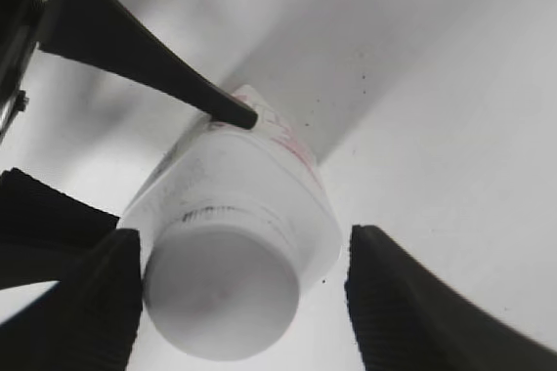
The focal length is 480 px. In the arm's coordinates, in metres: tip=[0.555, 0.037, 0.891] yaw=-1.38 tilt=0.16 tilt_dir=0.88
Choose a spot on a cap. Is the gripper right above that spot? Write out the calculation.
Cap: pixel (221, 293)
Going straight down, the gripper lands at: (247, 264)
Offset right in the picture ≈ -0.005 m
Offset up in the picture ≈ -0.002 m
Picture right, in the arm's axes = (cos(yaw), sin(yaw)) = (cos(-1.38), sin(-1.38)) = (0.190, -0.982)
Picture up, in the arm's axes = (-sin(yaw), cos(yaw)) = (0.982, 0.190)
Move = offset right · picture right + offset up · picture up = -0.005 · (0.190, -0.982) + (-0.002) · (0.982, 0.190) = (-0.003, 0.005) m
Goal = tip + move = (0.555, 0.037) + (-0.003, 0.005) = (0.552, 0.042) m
Distance to move = √((-0.003)² + 0.005²) = 0.006 m
Lined up (within 0.02 m)? 0.006 < 0.02, so yes
